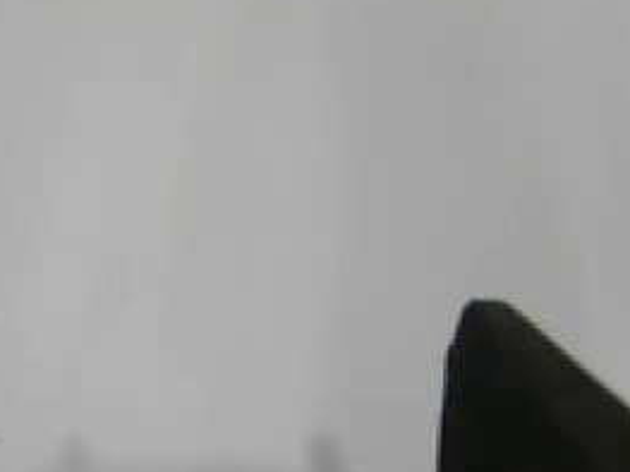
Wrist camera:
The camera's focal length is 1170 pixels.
<question>Judge whether the point at (235,262) lies more than 14 centimeters away from the camera.
A: No B: Yes</question>
<answer>B</answer>
<question>From the camera's viewpoint, is the point at (108,456) closer in than the point at (235,120)?
A: No B: Yes</question>
<answer>B</answer>
<question>how far behind the point at (590,398), depth-wise, is the point at (197,430)?
A: 50.8 centimeters B: 30.1 centimeters C: 17.8 centimeters</question>
<answer>C</answer>
<question>What distance is there between the point at (235,120) and the point at (590,398)?
A: 23.5 centimeters B: 39.6 centimeters C: 66.6 centimeters</question>
<answer>A</answer>
<question>Quick one: depth of the point at (600,307)?
A: 15.8 centimeters B: 58.2 centimeters C: 30.4 centimeters D: 111.7 centimeters</question>
<answer>C</answer>
<question>What's the range from the camera to the point at (13,430)?
A: 57.7 centimeters B: 253.1 centimeters C: 120.9 centimeters D: 27.6 centimeters</question>
<answer>D</answer>
